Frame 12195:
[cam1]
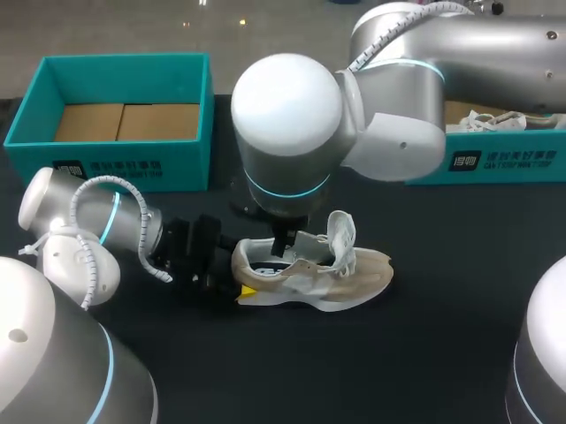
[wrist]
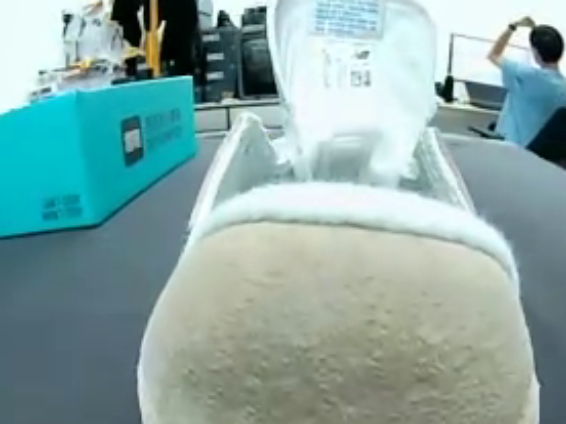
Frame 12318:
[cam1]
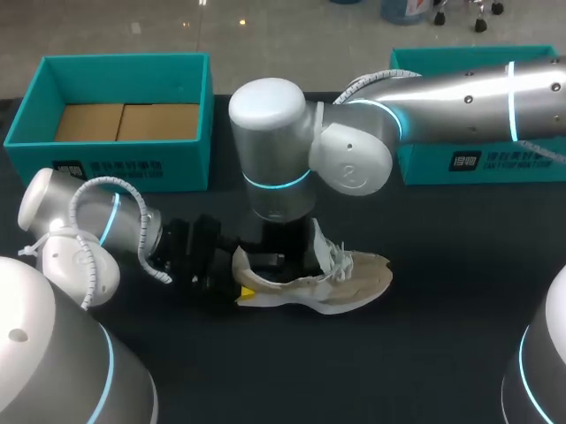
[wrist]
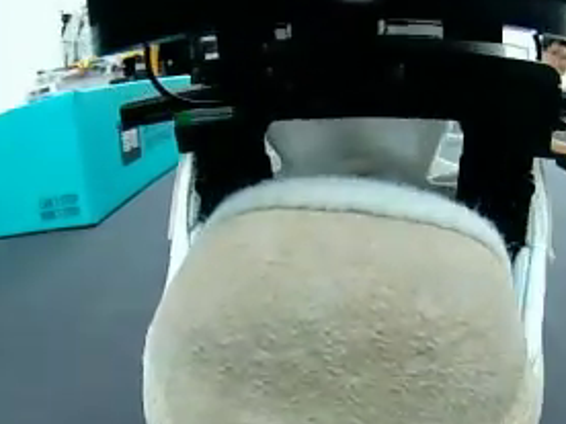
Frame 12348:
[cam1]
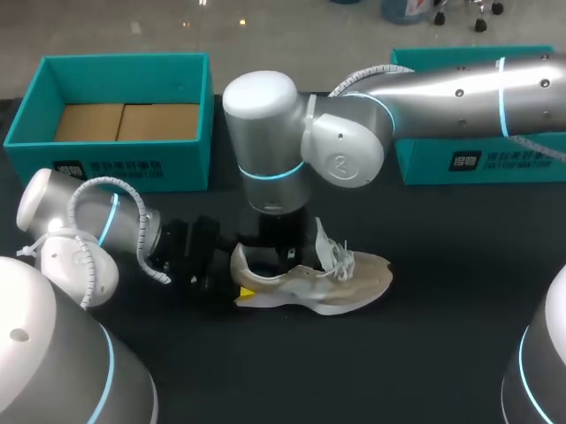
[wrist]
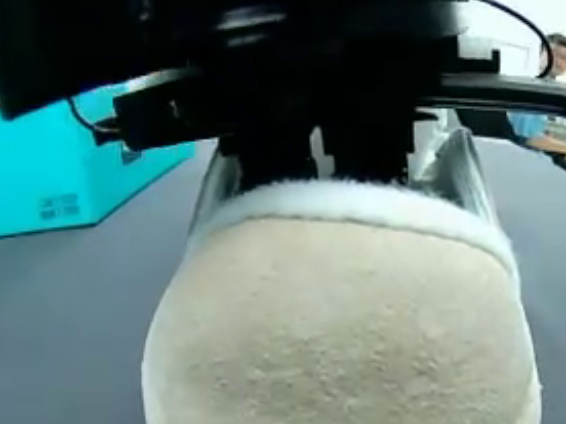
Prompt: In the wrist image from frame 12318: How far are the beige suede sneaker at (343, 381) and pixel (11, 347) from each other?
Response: roughly 10.0 in

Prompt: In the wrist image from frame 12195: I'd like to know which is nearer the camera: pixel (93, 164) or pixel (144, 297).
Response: Closer: pixel (144, 297)

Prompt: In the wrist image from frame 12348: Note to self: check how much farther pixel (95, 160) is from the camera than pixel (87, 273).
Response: About 4.3 in.

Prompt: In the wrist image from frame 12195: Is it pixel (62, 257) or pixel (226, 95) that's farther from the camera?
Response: Pixel (226, 95) is the farther one.

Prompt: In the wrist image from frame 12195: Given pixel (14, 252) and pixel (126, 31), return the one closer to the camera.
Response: Closer: pixel (14, 252)

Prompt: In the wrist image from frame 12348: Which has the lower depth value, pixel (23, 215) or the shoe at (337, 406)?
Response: The shoe at (337, 406) is closer.

